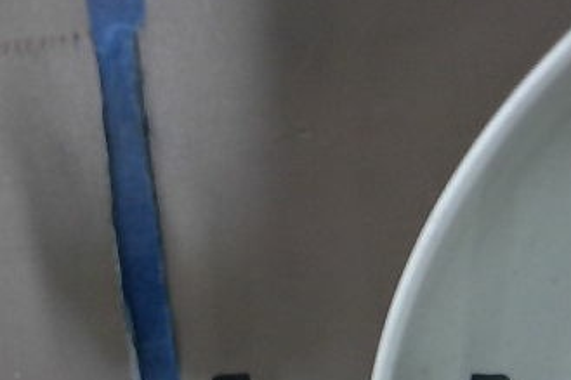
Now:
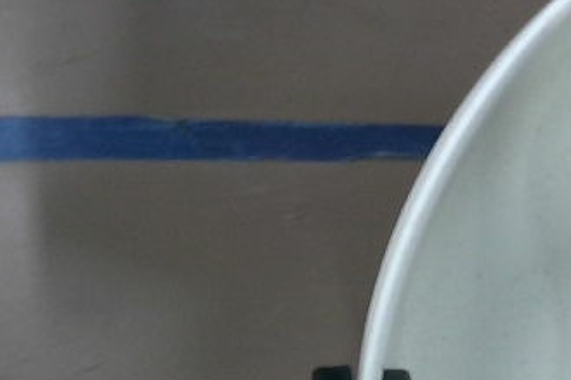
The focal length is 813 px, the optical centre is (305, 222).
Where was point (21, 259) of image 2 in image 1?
out of view
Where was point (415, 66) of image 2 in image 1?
out of view
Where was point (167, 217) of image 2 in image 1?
out of view
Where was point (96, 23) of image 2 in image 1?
out of view
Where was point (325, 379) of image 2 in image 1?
on the gripper
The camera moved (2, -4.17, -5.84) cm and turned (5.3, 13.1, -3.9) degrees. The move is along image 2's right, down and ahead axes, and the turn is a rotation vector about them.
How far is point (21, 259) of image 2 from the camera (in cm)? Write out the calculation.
In image 1: out of view, so can't triangulate
Estimated depth: about 19.3 cm
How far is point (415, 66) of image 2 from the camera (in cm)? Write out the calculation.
In image 1: out of view, so can't triangulate
Estimated depth: about 20.7 cm
